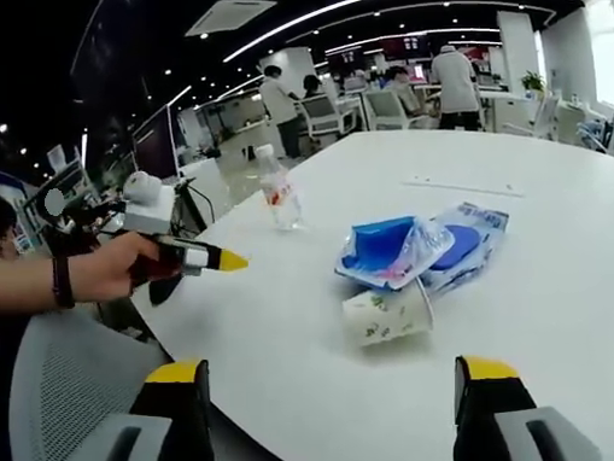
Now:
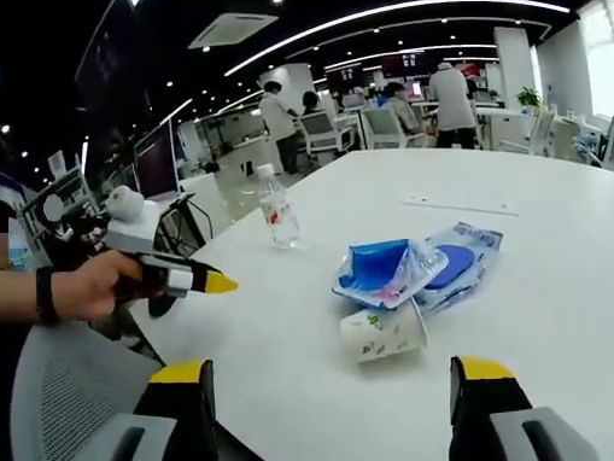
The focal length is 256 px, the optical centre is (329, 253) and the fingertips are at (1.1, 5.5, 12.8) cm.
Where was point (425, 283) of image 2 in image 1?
[431, 263]
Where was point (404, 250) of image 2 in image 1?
[409, 228]
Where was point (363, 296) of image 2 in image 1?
[367, 276]
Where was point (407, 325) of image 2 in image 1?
[412, 306]
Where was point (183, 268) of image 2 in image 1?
[198, 247]
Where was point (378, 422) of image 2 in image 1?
[382, 408]
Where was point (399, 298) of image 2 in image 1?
[405, 278]
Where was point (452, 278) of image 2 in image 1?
[458, 259]
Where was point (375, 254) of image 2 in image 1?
[379, 232]
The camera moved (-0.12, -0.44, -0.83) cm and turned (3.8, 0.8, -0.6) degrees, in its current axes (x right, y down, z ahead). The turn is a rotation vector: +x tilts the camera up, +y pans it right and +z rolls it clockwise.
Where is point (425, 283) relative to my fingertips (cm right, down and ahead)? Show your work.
Match in image 1: (431, 263)
Lens distortion: small
Corrected for the turn = (431, 263) rotated by (-3.8, -0.8, 0.6) degrees = (427, 281)
Shift in x = 427 - 425 = 2 px, too small to triangulate
Depth: about 24.2 cm
Right of the camera: about 9.5 cm
Down from the camera: about 3.0 cm
From the fingertips = (right, down, depth) - fingertips = (9.5, 3.0, 24.2) - (1.1, 5.5, 12.8) = (8.4, -2.5, 11.4) cm
If I closed now, would that point be between the fingertips? no
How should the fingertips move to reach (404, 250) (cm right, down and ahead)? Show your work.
Match in image 1: (409, 228)
Lens distortion: small
Corrected for the turn = (409, 228) rotated by (-3.8, -0.8, 0.6) degrees = (405, 246)
Shift in y = 246 - 250 = -4 px, too small to triangulate
Depth: about 25.3 cm
Right of the camera: about 7.6 cm
Down from the camera: about -0.3 cm
From the fingertips = (right, down, depth) - fingertips = (7.6, -0.3, 25.3) - (1.1, 5.5, 12.8) = (6.5, -5.8, 12.5) cm
If I closed now, would that point be between the fingertips? no
